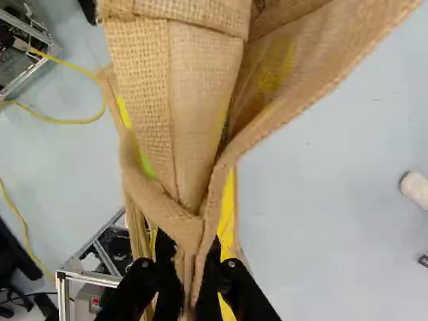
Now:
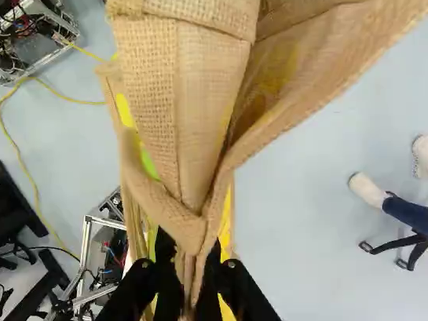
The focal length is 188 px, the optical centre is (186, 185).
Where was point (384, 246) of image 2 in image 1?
out of view
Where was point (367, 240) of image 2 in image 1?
[427, 253]
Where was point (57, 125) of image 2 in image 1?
[42, 151]
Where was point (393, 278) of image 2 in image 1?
out of view
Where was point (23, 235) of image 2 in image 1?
[16, 278]
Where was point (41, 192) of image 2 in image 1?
[30, 229]
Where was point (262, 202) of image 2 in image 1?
[293, 220]
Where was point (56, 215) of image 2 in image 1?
[50, 254]
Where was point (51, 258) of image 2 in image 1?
[48, 303]
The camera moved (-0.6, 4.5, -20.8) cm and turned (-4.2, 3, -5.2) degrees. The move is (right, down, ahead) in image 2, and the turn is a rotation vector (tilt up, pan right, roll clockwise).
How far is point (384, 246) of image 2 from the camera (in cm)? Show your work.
Same point in image 1: out of view, so can't triangulate
Depth by eye ≈ 122.3 cm
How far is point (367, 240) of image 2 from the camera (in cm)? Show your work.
Same point in image 1: (427, 253)
Lens distortion: too large to triangulate
Depth by eye ≈ 130.7 cm
